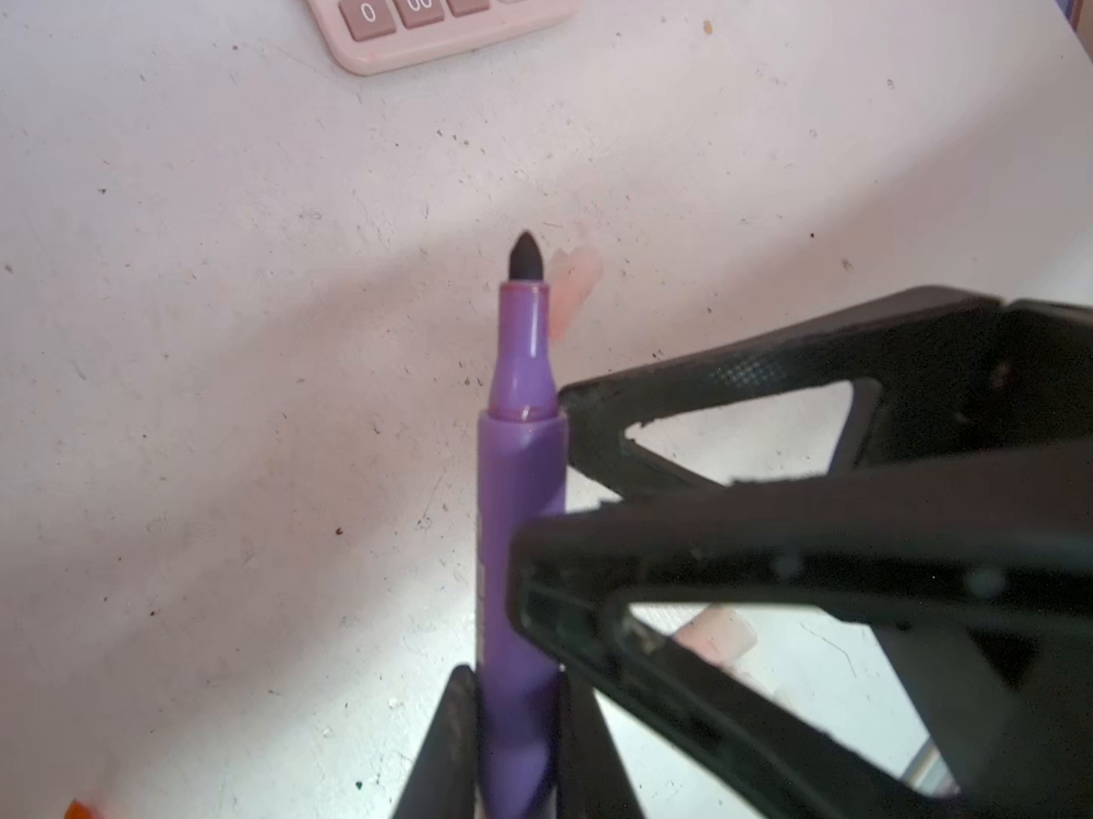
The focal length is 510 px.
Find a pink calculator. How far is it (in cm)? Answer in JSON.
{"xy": [394, 14], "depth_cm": 19.6}
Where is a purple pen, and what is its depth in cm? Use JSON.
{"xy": [519, 426], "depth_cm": 7.6}
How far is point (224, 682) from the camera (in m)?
0.156
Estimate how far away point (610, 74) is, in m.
0.239
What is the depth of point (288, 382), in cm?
17.6
